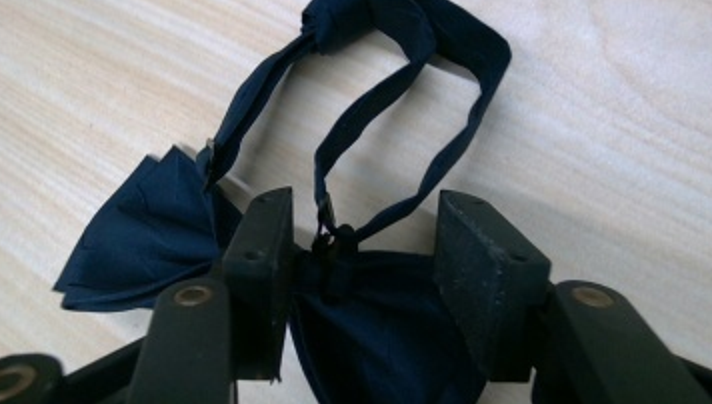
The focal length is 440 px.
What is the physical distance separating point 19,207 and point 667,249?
19.8 cm

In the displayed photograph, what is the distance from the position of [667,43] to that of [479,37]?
0.046m

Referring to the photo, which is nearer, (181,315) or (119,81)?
(181,315)

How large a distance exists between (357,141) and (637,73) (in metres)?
0.073

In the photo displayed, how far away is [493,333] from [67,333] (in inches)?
5.36

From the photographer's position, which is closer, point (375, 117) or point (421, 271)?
point (421, 271)

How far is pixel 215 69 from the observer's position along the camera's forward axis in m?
0.135

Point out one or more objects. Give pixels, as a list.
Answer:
- dark bow tie (375, 339)

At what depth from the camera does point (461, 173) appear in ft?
0.392

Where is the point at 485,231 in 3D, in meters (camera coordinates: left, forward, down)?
(-0.023, 0.079, 0.005)

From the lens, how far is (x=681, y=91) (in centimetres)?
11.1

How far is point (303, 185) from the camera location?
0.418 feet

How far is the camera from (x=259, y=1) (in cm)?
13.4

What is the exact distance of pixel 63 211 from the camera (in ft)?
0.464

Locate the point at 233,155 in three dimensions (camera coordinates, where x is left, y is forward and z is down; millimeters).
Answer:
(38, 130, -14)

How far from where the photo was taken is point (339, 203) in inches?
4.91

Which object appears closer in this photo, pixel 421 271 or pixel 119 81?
pixel 421 271

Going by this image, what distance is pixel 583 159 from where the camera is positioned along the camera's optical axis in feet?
0.374
